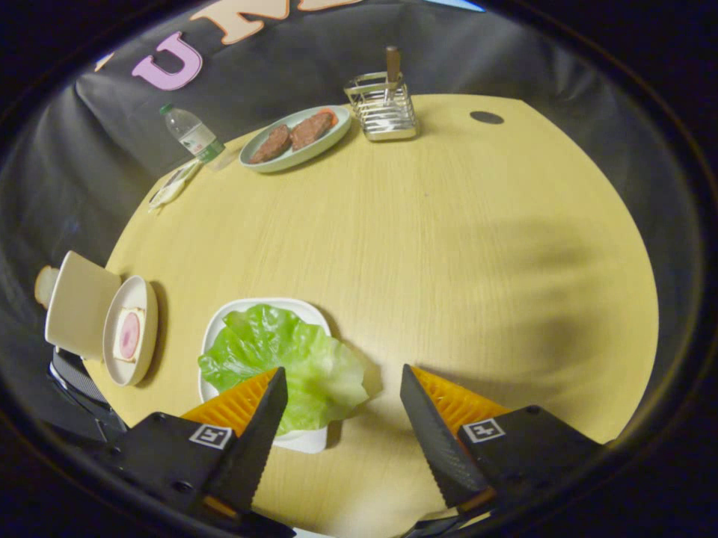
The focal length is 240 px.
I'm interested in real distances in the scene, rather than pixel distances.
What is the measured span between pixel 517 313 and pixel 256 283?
0.793 feet

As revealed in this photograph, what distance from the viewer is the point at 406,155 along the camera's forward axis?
28.0 centimetres

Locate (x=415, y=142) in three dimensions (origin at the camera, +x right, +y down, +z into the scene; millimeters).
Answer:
(80, -201, 291)

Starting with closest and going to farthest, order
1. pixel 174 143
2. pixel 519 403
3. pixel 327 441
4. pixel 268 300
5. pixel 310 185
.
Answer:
pixel 519 403 → pixel 327 441 → pixel 268 300 → pixel 310 185 → pixel 174 143

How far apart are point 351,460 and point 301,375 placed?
3.52 inches

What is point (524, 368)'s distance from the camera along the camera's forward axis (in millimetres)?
131

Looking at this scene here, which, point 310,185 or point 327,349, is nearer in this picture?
point 327,349

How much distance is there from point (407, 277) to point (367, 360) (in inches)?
3.20

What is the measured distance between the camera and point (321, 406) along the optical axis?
14.6 cm

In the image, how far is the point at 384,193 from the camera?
0.832 feet

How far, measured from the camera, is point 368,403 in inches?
6.02

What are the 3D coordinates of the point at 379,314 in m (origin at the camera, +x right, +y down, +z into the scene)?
(0.016, 0.040, 0.187)

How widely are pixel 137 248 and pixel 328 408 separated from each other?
601mm

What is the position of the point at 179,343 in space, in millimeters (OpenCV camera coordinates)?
(-219, 102, 228)

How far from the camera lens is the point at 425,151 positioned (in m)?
0.276

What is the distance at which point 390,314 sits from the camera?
0.604ft

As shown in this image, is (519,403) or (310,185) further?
(310,185)

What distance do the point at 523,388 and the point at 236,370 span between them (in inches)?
9.08

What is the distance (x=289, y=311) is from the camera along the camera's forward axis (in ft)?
0.624

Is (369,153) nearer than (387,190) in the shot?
No

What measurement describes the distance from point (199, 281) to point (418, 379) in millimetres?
285

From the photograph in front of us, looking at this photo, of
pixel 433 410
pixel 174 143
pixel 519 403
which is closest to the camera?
pixel 433 410

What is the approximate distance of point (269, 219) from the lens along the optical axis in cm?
28.7
